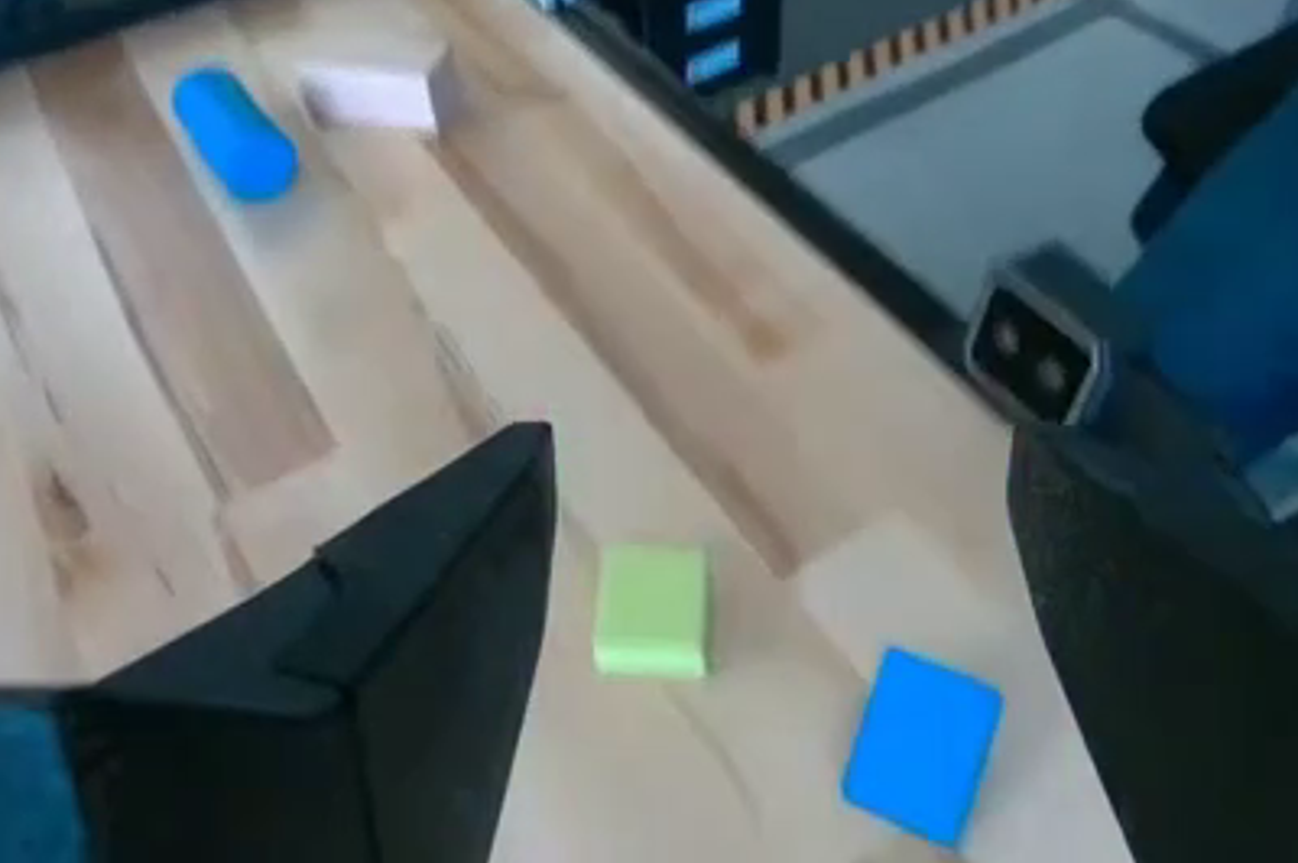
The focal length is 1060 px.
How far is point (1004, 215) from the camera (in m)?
1.693
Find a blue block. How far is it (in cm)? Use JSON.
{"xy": [929, 725], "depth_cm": 25.1}
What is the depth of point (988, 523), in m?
0.316
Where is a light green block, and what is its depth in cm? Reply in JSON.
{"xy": [647, 611], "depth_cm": 28.3}
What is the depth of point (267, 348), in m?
0.372
